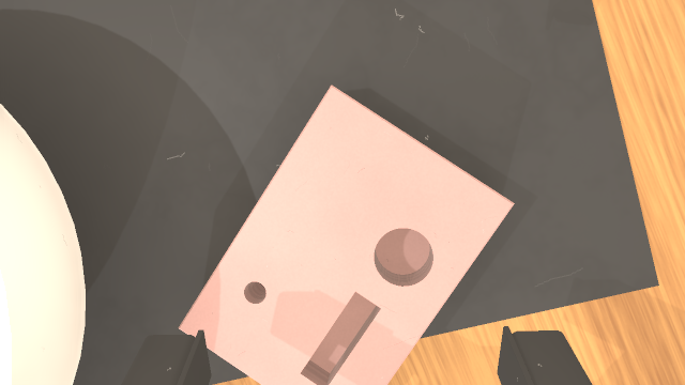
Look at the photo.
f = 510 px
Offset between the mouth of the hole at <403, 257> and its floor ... 1.5 cm
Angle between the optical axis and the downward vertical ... 7°
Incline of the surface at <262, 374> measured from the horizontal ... 0°
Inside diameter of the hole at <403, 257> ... 1.8 cm
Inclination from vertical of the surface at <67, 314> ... 13°
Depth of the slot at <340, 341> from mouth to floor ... 1.2 cm
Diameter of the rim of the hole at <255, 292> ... 0.7 cm
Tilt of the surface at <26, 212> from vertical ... 6°
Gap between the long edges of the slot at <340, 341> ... 0.9 cm
